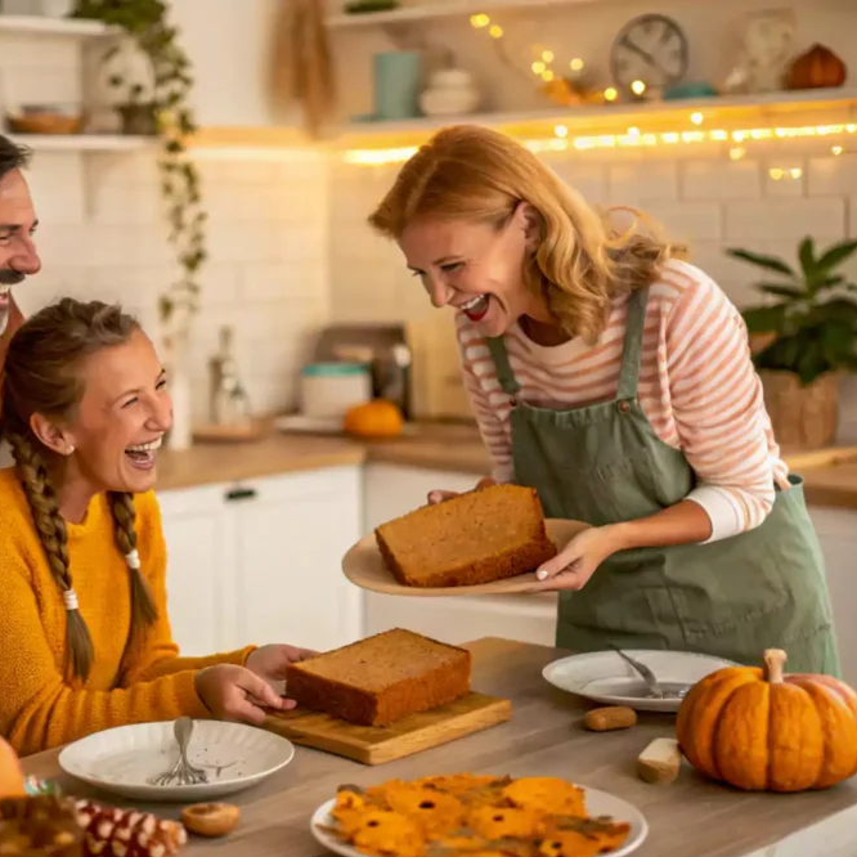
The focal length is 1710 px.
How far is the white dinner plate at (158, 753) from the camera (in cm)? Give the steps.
Edge pixels: (57, 759), (292, 759)
True size: about 28.5 cm
Apparent size = 292 - 57 = 235 px
Distance from the camera = focal length * true size / apparent size = 1710 * 28.5 / 235 = 207.4 cm
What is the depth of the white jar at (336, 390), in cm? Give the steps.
Edge pixels: (300, 390), (372, 390)
True size: about 21.7 cm
Apparent size = 372 - 300 = 72 px
Distance from the camera = focal length * true size / apparent size = 1710 * 21.7 / 72 = 515.4 cm
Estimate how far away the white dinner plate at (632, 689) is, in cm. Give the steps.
Edge pixels: (553, 660), (729, 666)
True size: about 24.7 cm
Apparent size = sqrt((729 - 553)^2 + (666 - 660)^2) = 176 px
Distance from the camera = focal length * true size / apparent size = 1710 * 24.7 / 176 = 240.0 cm
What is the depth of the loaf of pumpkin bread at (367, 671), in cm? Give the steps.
Edge pixels: (298, 706), (467, 649)
True size: about 23.5 cm
Apparent size = sqrt((467 - 298)^2 + (706 - 649)^2) = 178 px
Distance from the camera = focal length * true size / apparent size = 1710 * 23.5 / 178 = 225.8 cm
